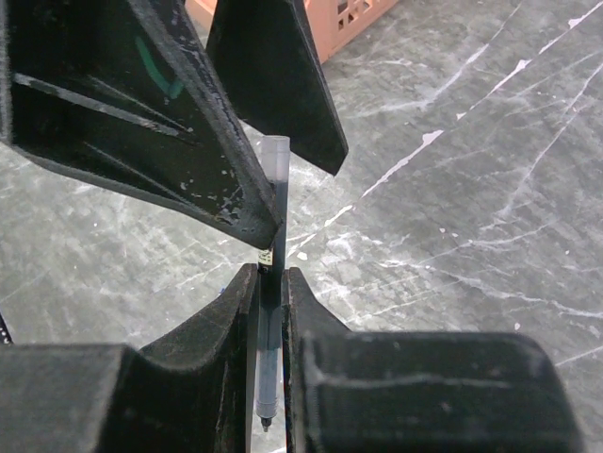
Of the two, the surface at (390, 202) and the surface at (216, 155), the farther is the surface at (390, 202).
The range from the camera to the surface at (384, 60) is 42.2 centimeters.
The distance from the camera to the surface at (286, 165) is 14.1 centimeters.
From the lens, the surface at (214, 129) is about 10.9 centimeters away.
